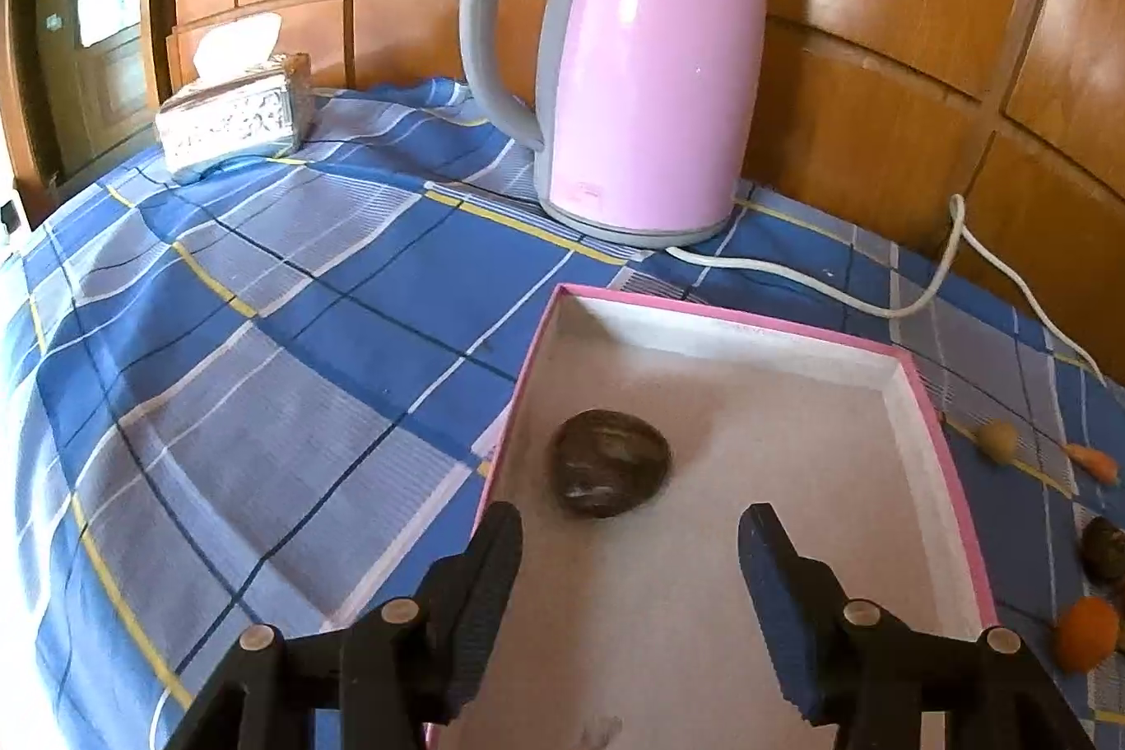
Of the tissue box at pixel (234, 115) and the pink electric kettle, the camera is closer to the pink electric kettle.
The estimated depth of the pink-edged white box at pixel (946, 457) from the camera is 192 millimeters.
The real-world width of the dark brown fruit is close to 45 millimeters.
